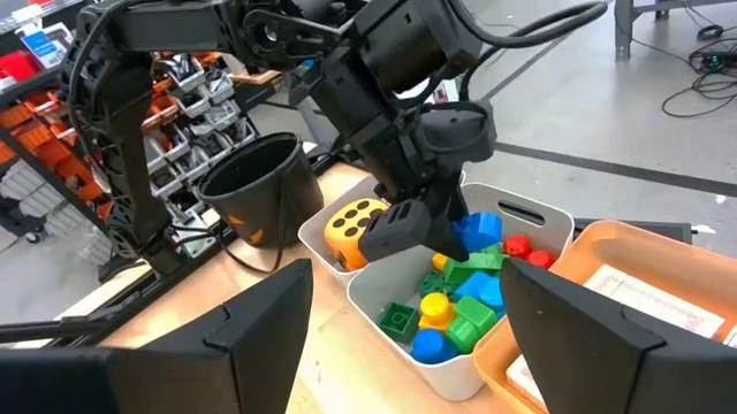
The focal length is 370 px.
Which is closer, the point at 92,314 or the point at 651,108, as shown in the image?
the point at 92,314

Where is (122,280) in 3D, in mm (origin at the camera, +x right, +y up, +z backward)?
(-482, -137, -716)

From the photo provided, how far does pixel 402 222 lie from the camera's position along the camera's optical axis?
262 mm

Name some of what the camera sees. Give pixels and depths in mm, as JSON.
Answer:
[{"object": "blue brick", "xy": [481, 225], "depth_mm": 342}]

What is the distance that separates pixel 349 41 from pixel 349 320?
31.0 centimetres

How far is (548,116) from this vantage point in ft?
7.018

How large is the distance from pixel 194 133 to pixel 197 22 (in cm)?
205.9

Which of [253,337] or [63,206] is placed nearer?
[253,337]

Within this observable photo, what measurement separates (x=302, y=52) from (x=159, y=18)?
0.449ft

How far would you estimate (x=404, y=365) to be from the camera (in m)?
0.374

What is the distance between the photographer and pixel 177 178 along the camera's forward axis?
6.951 ft

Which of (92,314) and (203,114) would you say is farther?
(203,114)

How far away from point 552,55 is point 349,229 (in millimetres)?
2903

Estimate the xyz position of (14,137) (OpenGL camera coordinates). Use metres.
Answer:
(-1.893, 0.385, -1.956)

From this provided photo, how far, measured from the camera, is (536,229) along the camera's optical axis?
375 millimetres

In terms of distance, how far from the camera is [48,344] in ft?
1.993

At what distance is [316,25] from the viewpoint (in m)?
0.250

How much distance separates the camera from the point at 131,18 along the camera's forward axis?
31.0 cm
